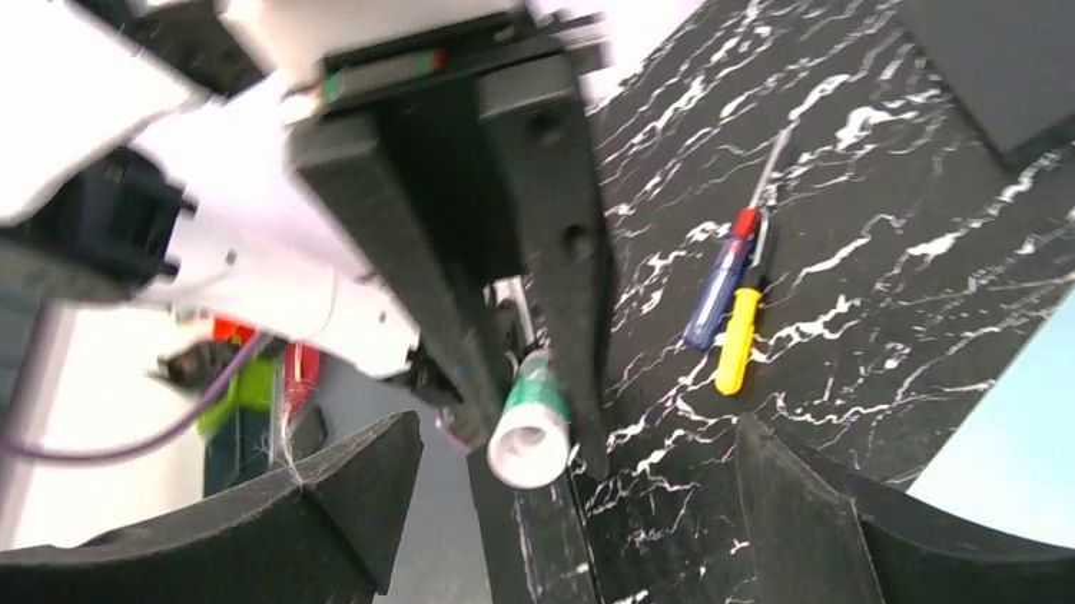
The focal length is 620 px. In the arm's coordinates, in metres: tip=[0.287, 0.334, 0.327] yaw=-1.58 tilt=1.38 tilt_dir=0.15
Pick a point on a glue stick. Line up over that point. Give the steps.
Glue stick: pixel (531, 442)
Where the gripper would land: (924, 547)
Gap right in the image ≈ -0.019 m
Gap up in the image ≈ 0.000 m
Image right, in the arm's axes = (cos(yaw), sin(yaw)) = (cos(-1.58), sin(-1.58)) = (-0.009, -1.000)
Image up, in the arm's axes = (-sin(yaw), cos(yaw)) = (1.000, -0.009)
Move = gap right × image right + gap up × image up = -0.019 × (-0.009, -1.000) + 0.000 × (1.000, -0.009) = (0.000, 0.019) m
Goal = tip + move = (0.287, 0.334) + (0.000, 0.019) = (0.287, 0.353) m
Distance to move = √(0.000² + 0.019²) = 0.019 m
Lined up before the move (within 0.02 m)? 0.019 < 0.02, so yes
